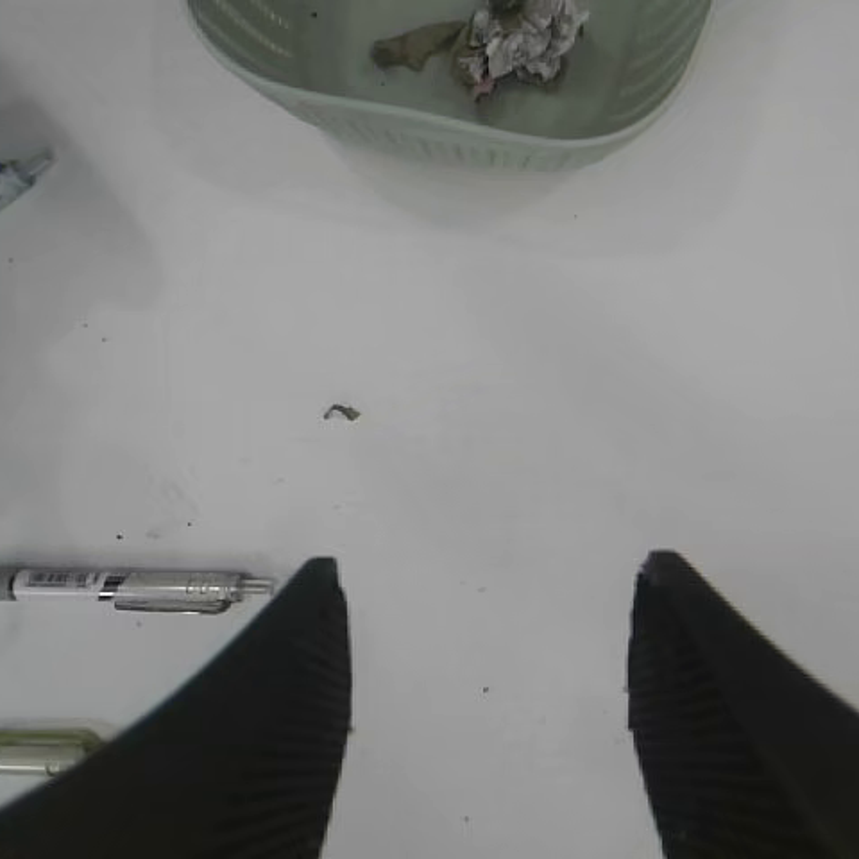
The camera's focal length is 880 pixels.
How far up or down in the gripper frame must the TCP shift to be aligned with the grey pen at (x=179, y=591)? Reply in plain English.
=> Nudge it 0.131m down.
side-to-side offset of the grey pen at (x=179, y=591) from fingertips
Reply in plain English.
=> Roughly 0.111m to the left.
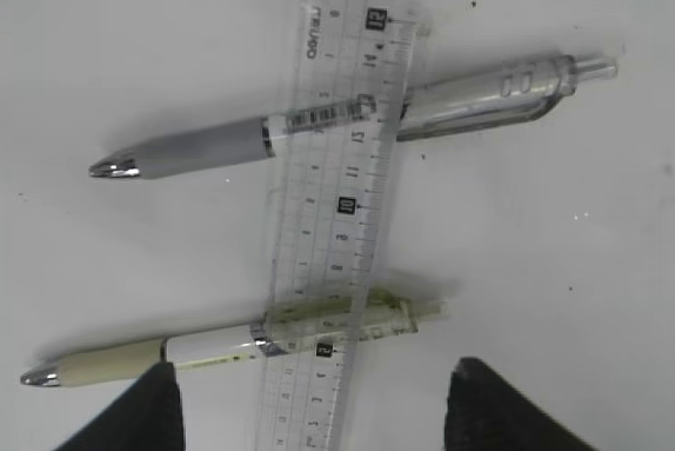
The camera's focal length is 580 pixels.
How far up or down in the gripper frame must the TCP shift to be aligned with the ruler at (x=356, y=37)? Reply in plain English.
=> Nudge it 0.062m up.
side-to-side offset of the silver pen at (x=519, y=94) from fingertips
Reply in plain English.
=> Roughly 0.057m to the right.
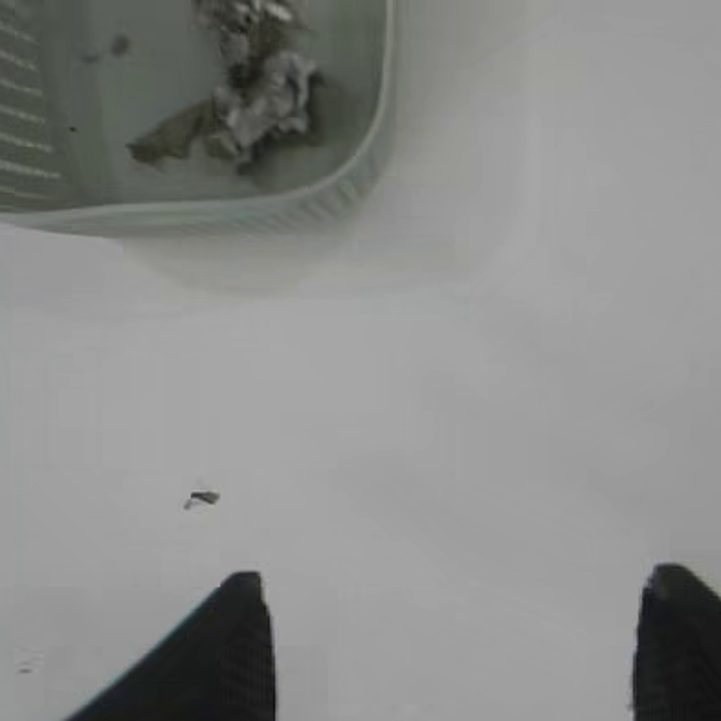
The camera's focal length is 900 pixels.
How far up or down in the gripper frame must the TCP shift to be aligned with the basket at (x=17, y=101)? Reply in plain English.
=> Nudge it 0.037m up.
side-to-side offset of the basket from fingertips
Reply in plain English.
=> Roughly 0.152m to the left.
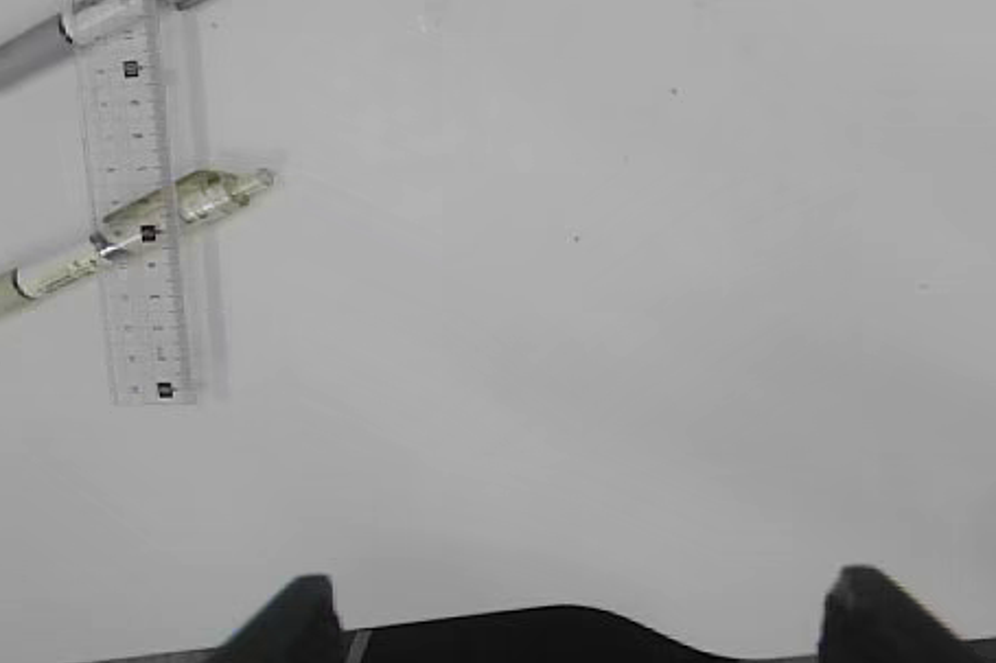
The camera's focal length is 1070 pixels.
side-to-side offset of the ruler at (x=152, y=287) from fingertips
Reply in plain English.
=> Roughly 0.131m to the left.
